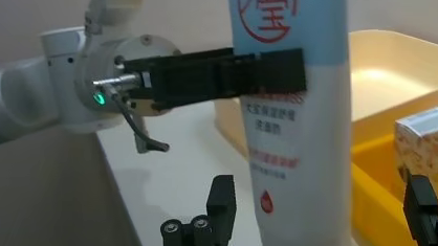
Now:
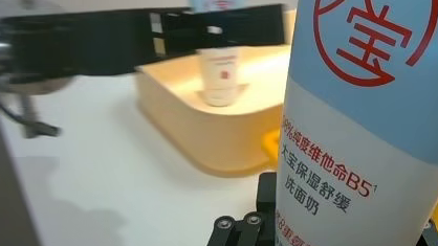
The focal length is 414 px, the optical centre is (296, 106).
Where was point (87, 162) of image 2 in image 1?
[175, 175]
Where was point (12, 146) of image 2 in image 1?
[111, 159]
